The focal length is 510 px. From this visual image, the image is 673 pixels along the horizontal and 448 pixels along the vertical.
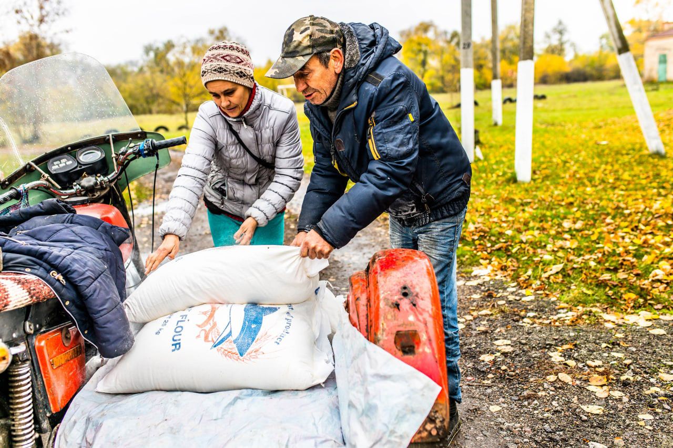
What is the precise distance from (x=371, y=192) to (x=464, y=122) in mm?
8915

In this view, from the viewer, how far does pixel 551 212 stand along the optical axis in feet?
22.3

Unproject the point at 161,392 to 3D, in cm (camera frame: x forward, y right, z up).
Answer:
(215, -74, -71)

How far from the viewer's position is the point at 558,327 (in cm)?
406

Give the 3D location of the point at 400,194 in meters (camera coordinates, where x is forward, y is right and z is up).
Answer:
(2.14, 0.27, 0.13)

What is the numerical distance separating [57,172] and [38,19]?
66.8ft

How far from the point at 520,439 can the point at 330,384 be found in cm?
124

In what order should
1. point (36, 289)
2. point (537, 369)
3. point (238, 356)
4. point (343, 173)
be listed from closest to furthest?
point (36, 289)
point (238, 356)
point (343, 173)
point (537, 369)

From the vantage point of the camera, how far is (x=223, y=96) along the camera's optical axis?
2734 millimetres

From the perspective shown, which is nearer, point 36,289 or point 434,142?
point 36,289

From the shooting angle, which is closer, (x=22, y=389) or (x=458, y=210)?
(x=22, y=389)

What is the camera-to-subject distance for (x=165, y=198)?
1016 centimetres

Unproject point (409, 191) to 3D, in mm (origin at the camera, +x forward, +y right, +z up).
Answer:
(2377, 339, 152)

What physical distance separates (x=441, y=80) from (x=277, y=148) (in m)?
15.8

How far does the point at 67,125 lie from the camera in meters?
3.24

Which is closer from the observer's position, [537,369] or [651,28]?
[537,369]

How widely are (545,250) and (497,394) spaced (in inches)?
112

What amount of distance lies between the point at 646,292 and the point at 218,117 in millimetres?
3870

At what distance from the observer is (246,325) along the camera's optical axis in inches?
87.2

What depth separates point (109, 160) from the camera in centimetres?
317

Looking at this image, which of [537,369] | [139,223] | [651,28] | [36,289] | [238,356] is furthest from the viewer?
[651,28]

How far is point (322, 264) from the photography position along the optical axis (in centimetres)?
234

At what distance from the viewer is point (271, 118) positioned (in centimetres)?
297
